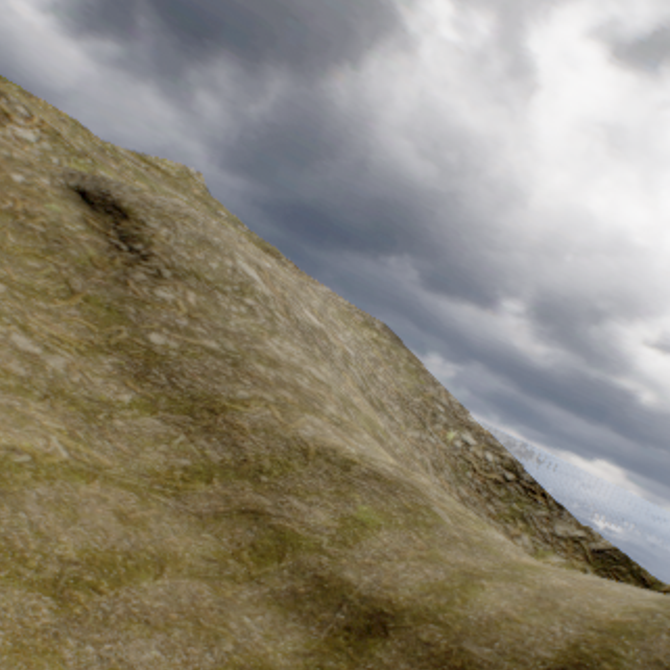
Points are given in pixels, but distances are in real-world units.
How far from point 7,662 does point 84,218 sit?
23407mm

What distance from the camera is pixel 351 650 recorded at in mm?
11350

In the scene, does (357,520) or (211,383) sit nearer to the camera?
(357,520)

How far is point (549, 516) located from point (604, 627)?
26.4 metres

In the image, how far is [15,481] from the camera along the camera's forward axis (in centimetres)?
1194

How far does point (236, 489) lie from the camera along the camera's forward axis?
1569 cm

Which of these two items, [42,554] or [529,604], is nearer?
[42,554]

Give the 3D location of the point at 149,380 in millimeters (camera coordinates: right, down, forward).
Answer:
(-5288, 1419, 19172)

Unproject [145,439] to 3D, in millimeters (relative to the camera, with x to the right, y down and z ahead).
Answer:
(-4713, 2675, 16498)

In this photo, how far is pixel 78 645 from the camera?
29.9 feet

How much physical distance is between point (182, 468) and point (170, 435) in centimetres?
142

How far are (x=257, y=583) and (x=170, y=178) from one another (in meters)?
54.3

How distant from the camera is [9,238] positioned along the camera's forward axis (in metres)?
23.8

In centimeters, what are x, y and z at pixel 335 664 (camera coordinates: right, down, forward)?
(0, 567, 1077)

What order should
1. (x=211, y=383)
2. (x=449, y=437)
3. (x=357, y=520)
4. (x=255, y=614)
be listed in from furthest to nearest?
(x=449, y=437), (x=211, y=383), (x=357, y=520), (x=255, y=614)

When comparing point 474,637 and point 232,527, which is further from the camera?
point 232,527

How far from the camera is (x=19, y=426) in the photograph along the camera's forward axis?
1372 centimetres

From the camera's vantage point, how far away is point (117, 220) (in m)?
30.4

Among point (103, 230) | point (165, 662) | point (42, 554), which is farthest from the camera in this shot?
point (103, 230)

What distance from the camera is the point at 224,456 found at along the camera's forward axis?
17.0m

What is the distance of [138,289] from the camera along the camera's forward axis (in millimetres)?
24700

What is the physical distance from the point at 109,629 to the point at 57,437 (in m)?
5.87

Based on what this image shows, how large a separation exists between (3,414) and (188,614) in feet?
19.7
